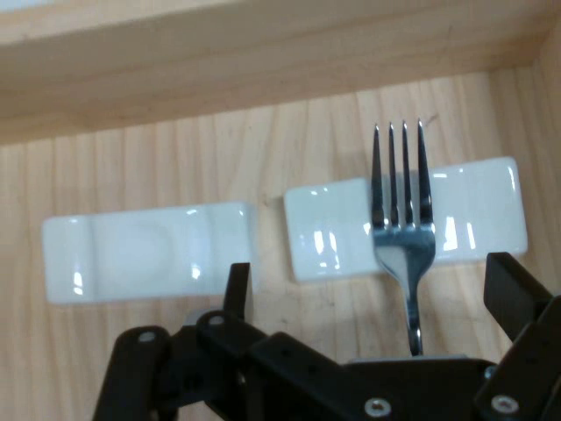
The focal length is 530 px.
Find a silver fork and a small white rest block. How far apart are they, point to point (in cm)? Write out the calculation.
Silver fork: pixel (404, 246), depth ≈ 22.8 cm
Small white rest block: pixel (164, 252), depth ≈ 24.9 cm
Gap in the image plane ≈ 10.8 cm
Depth gap = 24.9 − 22.8 = 2.1 cm
Total distance = √(gap in the image plane² + depth gap²) = √(10.8² + 2.1²) = 11.0 cm
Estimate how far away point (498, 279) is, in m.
0.171
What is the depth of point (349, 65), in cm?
24.4
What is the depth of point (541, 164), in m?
0.248
